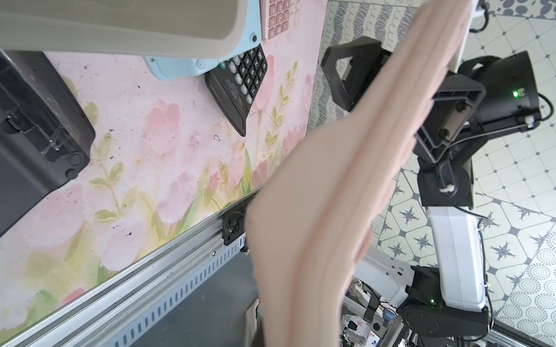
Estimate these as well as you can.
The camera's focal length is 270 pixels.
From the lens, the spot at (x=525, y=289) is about 0.64 metres away.
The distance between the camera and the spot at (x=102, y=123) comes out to 0.29 metres.
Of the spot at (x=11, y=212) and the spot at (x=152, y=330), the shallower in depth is the spot at (x=11, y=212).
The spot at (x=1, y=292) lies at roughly 0.26 metres from the camera.
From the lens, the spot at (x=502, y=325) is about 0.69 metres away.
